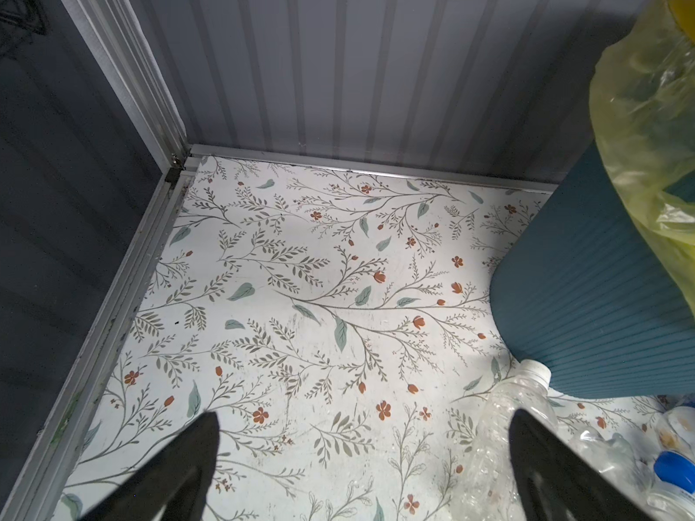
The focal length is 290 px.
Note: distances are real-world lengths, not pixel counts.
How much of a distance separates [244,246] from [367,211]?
0.179 meters

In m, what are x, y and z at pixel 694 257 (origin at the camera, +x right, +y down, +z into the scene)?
(0.186, -0.001, 0.146)

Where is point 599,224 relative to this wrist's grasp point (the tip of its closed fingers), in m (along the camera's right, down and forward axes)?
(0.178, -0.075, 0.108)

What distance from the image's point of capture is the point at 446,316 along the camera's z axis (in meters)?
0.368

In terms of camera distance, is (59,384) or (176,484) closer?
(176,484)

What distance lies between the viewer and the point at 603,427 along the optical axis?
0.317 m

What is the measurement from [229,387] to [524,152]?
0.544 metres

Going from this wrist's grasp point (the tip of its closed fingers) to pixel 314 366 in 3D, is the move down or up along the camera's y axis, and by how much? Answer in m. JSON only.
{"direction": "down", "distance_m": 0.060}

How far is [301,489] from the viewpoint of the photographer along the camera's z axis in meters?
0.276

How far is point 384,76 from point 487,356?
369 millimetres

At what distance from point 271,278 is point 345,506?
9.38 inches

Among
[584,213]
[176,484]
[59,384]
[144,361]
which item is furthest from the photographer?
[59,384]

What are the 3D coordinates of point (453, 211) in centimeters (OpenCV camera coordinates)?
(16.9, -7.3, 45.3)

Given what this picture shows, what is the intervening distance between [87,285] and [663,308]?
55.8cm

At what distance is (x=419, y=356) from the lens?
13.48 inches

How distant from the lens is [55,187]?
324 millimetres

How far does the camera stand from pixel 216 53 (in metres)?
0.393

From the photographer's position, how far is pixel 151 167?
479 millimetres

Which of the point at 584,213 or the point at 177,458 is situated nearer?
the point at 177,458

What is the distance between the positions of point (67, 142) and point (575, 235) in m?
0.508

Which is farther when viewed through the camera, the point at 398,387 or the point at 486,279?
the point at 486,279

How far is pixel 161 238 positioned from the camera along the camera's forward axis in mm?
401

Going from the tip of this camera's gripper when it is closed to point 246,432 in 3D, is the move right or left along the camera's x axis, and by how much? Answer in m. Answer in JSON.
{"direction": "left", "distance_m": 0.103}

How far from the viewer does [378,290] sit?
0.379 meters

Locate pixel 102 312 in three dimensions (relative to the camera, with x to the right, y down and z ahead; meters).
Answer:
(-0.312, 0.062, 0.393)

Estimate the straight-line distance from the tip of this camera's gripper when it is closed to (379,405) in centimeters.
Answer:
24.2

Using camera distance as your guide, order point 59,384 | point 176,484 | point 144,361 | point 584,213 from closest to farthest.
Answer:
point 176,484
point 584,213
point 144,361
point 59,384
